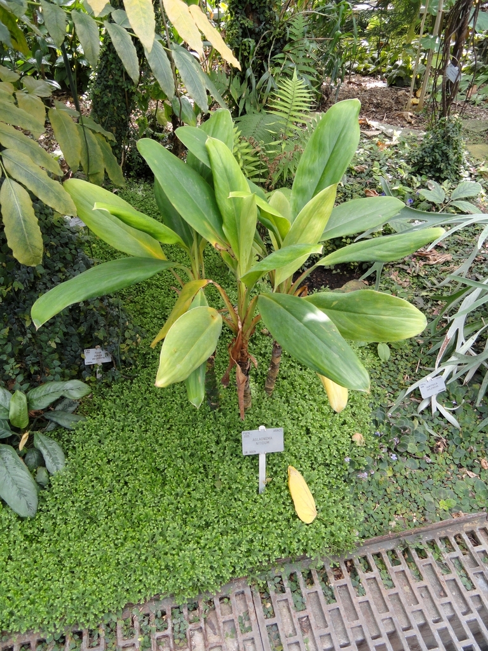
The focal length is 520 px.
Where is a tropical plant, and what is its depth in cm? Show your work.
Position in the image: (243, 250)
Endpoints: (83, 217), (422, 315)
Size in the image = sqrt((422 - 83)**2 + (315 - 217)**2) = 353 px
True size ~ 70.4 cm
Depth = focal length * true size / size in the image = 520 * 70.4 / 353 = 103.7 cm
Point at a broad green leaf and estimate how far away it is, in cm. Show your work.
Position in the image: (96, 285)
Endpoints: (30, 311), (173, 263)
Size in the image = sqrt((173 - 30)**2 + (311 - 263)**2) = 151 px
True size ~ 29.6 cm
Depth = focal length * true size / size in the image = 520 * 29.6 / 151 = 101.9 cm
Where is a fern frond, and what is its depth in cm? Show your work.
Position in the image: (291, 105)
Endpoints: (290, 137), (295, 70)
Size in the image = sqrt((295 - 290)**2 + (137 - 70)**2) = 67 px
True size ~ 25.3 cm
Depth = focal length * true size / size in the image = 520 * 25.3 / 67 = 196.4 cm
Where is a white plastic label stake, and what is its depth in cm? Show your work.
Position in the image: (262, 447)
Endpoints: (260, 493), (264, 425)
Size in the image = sqrt((264 - 260)**2 + (493 - 425)**2) = 68 px
True size ~ 16.1 cm
Depth = focal length * true size / size in the image = 520 * 16.1 / 68 = 123.1 cm
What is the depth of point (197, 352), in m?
0.960
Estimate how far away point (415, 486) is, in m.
1.375
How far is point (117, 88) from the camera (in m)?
1.910
